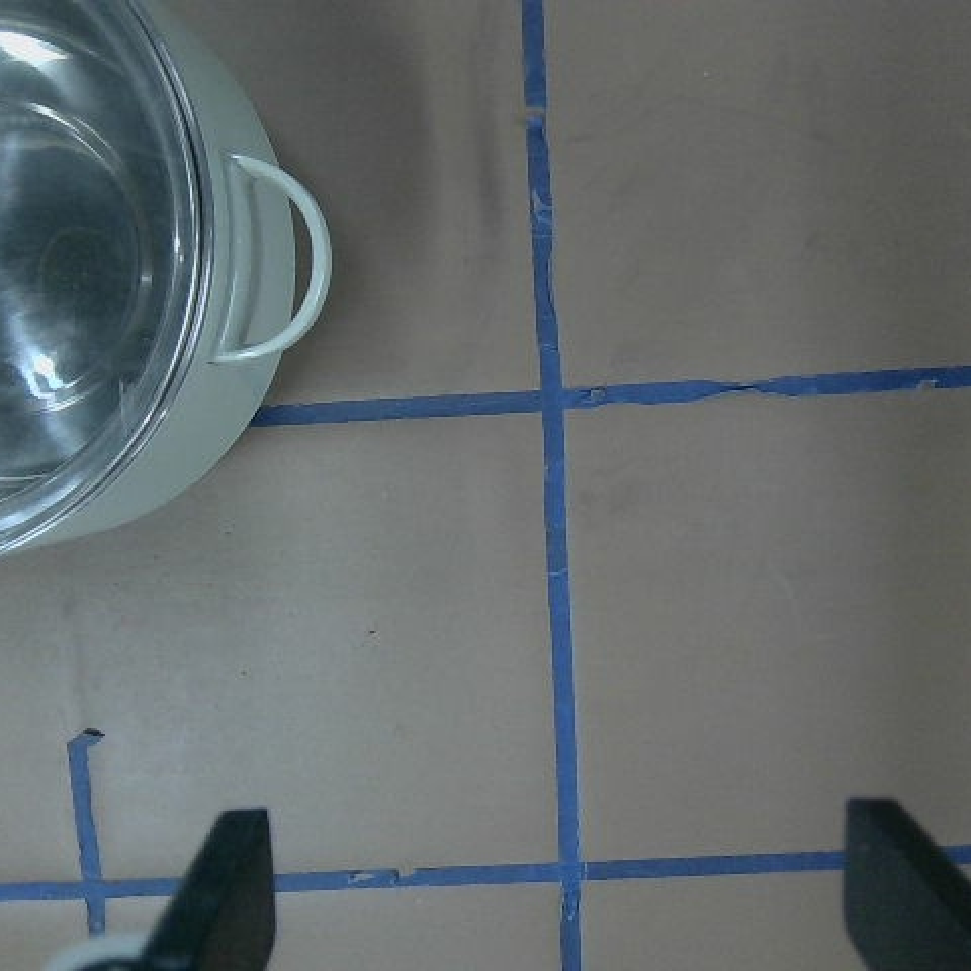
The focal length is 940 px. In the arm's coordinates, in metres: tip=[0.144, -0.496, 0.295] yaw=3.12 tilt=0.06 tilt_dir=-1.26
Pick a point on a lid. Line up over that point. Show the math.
Lid: at (17, 193)
Where the gripper would land: (521, 572)
Gap right in the image ≈ -0.211 m
Gap up in the image ≈ 0.174 m
Image right, in the arm's axes = (cos(yaw), sin(yaw)) = (cos(3.12), sin(3.12)) = (-1.000, 0.022)
Image up, in the arm's axes = (-sin(yaw), cos(yaw)) = (-0.022, -1.000)
Move = gap right × image right + gap up × image up = -0.211 × (-1.000, 0.022) + 0.174 × (-0.022, -1.000) = (0.207, -0.179) m
Target = tip + move = (0.144, -0.496) + (0.207, -0.179) = (0.351, -0.675) m
Length of the move = √(0.207² + (-0.179)²) = 0.274 m
Lined up already (within 0.02 m)? 0.274 ≥ 0.02, so no
